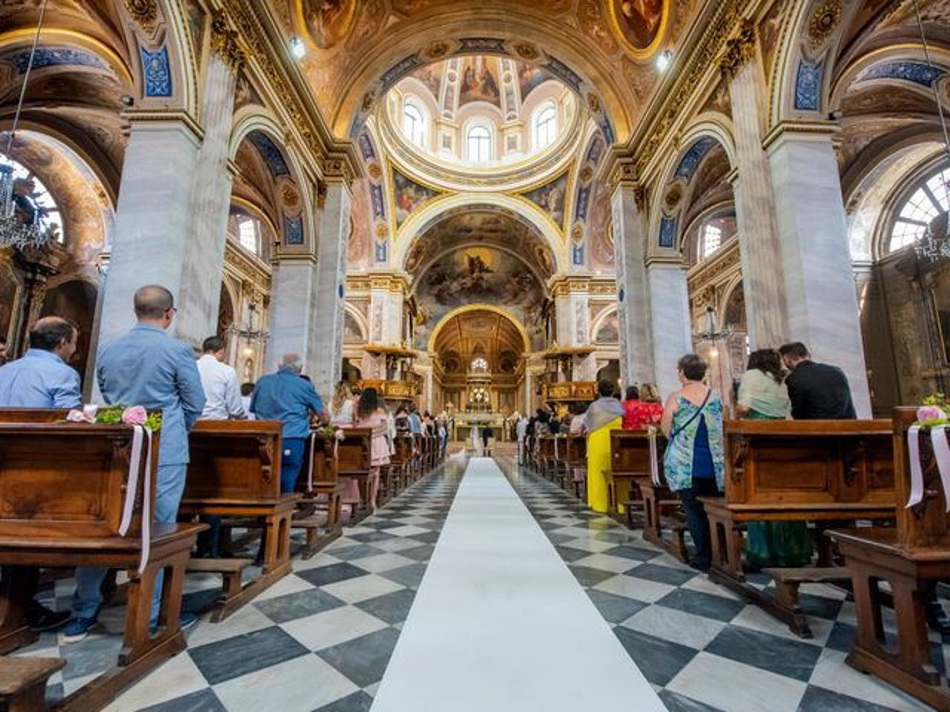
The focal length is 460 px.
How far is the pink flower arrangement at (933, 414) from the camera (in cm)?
158.0
